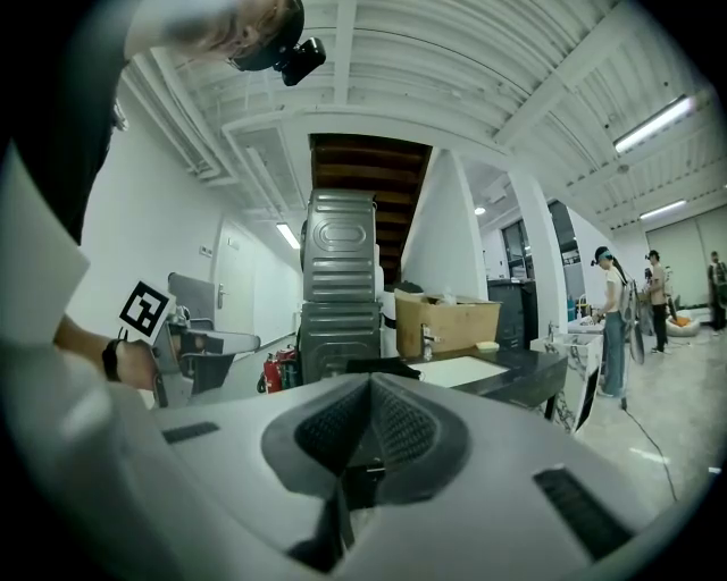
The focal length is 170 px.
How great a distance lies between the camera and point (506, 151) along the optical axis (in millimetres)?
1238

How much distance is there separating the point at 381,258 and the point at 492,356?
2234mm

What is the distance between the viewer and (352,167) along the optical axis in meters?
1.67

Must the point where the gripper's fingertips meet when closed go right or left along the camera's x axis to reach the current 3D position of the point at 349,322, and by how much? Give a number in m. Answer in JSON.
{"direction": "left", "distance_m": 0.123}

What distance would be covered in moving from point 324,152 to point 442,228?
58.33 inches

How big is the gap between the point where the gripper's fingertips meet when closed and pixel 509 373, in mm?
730

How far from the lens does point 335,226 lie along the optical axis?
44.42 inches

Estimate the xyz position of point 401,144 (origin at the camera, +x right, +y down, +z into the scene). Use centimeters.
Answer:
(35.2, -158.9, 154.6)

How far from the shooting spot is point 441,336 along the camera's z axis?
2.879 ft

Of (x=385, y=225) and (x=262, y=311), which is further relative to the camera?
(x=262, y=311)

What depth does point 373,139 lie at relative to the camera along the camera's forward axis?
1.47 meters

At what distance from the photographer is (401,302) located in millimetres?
1189

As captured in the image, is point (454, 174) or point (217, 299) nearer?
point (454, 174)

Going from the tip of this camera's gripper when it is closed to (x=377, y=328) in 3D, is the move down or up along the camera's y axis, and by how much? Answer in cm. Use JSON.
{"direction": "down", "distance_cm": 21.2}

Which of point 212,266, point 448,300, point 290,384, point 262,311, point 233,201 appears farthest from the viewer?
point 262,311

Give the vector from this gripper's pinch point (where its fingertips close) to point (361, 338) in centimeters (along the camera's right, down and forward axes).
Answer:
(-4.4, 27.4, 96.7)

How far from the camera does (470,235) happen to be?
4.135 feet

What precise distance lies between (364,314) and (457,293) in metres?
0.92

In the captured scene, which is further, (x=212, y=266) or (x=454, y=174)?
(x=212, y=266)

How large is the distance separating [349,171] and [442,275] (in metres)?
1.51

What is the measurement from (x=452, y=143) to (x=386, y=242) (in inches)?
59.50

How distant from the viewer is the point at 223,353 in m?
0.17

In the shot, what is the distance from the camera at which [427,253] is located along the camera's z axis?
2.03 m

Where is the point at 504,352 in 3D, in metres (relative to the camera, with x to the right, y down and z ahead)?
(0.730, 0.348, 0.749)

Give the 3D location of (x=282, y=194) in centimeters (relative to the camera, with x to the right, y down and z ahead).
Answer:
(-123.0, -131.8, 207.6)

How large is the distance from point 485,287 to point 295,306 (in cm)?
501.3

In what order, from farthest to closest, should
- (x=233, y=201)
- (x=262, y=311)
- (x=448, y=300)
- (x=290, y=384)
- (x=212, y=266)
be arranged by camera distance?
(x=262, y=311)
(x=233, y=201)
(x=212, y=266)
(x=290, y=384)
(x=448, y=300)
